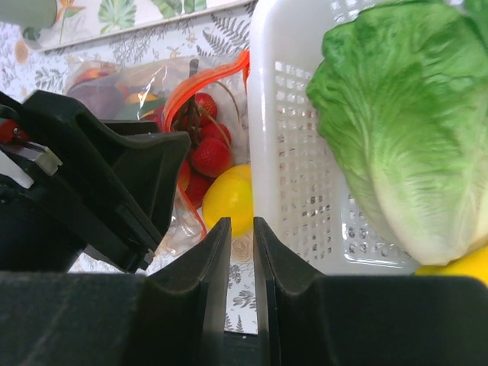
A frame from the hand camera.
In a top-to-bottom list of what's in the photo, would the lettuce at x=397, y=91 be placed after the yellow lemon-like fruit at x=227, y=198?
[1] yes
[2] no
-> [2]
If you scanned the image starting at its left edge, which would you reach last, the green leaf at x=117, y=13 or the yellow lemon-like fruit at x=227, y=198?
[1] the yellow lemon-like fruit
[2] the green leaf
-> [1]
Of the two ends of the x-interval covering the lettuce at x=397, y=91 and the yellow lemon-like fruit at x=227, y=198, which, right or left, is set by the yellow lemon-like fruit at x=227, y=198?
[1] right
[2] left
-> [2]
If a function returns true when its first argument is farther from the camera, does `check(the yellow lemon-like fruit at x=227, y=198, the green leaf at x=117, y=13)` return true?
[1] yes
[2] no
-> [2]
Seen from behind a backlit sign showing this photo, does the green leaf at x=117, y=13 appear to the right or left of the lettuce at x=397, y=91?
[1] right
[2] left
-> [1]
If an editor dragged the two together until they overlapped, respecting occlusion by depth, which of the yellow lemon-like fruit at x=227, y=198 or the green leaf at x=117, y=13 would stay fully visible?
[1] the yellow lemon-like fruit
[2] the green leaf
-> [1]
